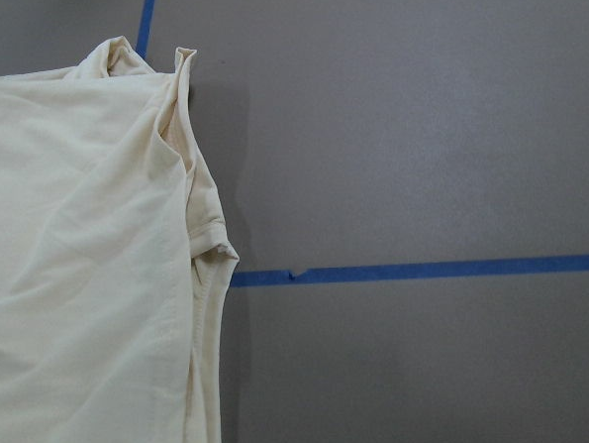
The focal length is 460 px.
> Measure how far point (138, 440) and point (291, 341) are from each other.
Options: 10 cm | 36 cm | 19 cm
10 cm
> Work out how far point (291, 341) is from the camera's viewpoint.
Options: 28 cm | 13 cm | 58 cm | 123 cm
28 cm
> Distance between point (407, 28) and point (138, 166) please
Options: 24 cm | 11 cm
24 cm
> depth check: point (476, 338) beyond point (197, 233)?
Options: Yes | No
No
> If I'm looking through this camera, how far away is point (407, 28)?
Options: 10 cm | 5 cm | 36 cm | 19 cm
36 cm
